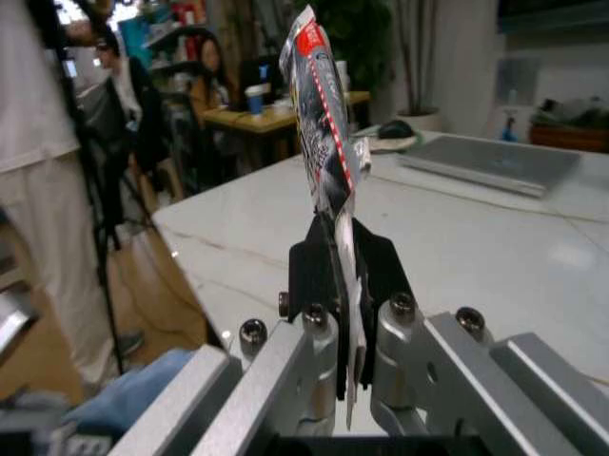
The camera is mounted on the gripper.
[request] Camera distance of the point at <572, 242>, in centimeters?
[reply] 41.1cm
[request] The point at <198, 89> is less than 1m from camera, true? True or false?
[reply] False
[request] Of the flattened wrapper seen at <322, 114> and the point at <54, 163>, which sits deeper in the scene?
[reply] The point at <54, 163>
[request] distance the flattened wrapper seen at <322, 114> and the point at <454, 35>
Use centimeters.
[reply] 273.1cm
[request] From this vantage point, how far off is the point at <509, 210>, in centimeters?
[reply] 49.9cm
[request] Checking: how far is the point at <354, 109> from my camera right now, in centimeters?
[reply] 187.7cm
